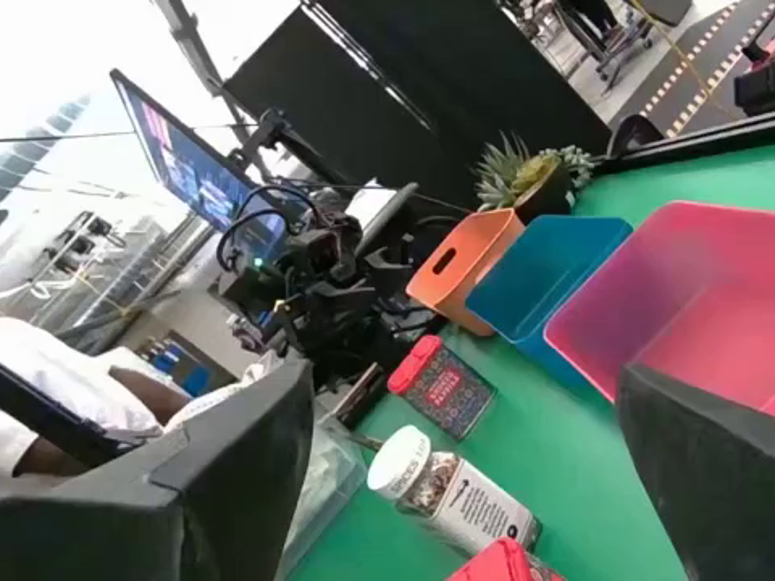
How much is the width of the jar located at [439, 491]? Measure in centimetres. Use a full sentence.
Answer: To fit around the jar located at [439, 491], the fingers should spread 4.1 cm.
Estimate the physical length of the jar located at [439, 491] from the picture. Measure in centimetres. Use a full sentence.
Answer: End to end, the jar located at [439, 491] spans about 11.3 cm.
The jar located at [439, 491] — depth? Measure in centimetres. Use a full sentence.
Answer: The image puts the jar located at [439, 491] at a depth of 30.5 cm.
